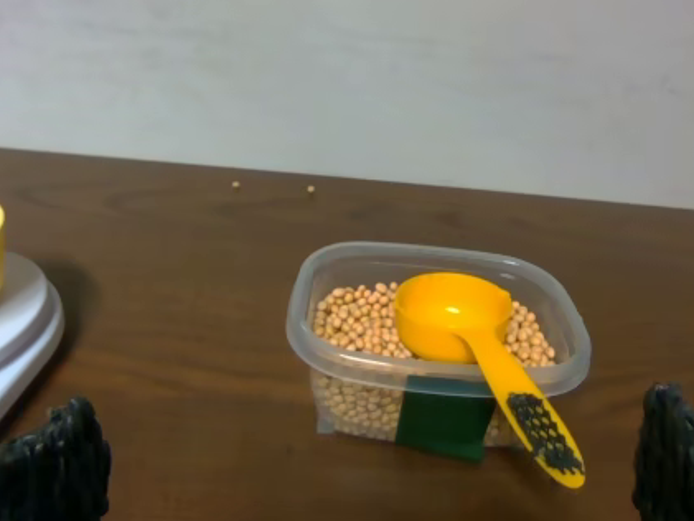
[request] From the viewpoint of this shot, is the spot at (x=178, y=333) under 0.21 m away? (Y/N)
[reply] N.
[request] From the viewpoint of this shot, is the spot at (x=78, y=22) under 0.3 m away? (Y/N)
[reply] N.
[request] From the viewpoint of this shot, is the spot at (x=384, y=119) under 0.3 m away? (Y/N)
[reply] N.
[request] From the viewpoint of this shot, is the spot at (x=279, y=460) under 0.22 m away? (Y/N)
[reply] N.
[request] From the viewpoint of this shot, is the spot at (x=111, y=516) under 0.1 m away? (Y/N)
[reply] N.
